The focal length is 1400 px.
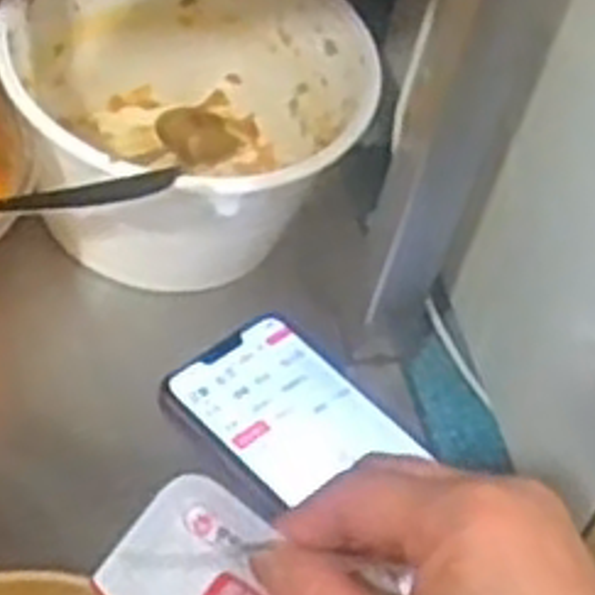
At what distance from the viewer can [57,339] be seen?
67.1cm

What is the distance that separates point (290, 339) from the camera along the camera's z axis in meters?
0.645

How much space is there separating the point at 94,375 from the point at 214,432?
3.69 inches

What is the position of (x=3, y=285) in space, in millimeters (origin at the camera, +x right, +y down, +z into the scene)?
(-141, -6, 666)

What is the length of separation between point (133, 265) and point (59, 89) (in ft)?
0.344

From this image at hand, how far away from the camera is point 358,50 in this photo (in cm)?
66.3

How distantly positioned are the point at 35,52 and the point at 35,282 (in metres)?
0.110

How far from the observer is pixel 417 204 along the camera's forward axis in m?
0.594

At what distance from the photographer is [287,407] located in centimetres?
62.2

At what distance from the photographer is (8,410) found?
2.191 feet

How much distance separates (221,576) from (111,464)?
0.922 ft

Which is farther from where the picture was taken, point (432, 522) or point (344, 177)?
point (344, 177)

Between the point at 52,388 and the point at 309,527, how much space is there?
0.311 meters

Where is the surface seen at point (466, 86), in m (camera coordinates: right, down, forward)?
(0.066, -0.083, 0.565)

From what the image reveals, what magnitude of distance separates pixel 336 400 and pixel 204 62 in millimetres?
207

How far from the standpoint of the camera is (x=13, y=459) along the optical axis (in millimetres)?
665

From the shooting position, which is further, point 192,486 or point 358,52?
point 358,52

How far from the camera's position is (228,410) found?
0.614 meters

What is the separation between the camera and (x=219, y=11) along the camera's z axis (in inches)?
28.00

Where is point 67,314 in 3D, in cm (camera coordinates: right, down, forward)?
(-11.1, 0.8, 67.1)
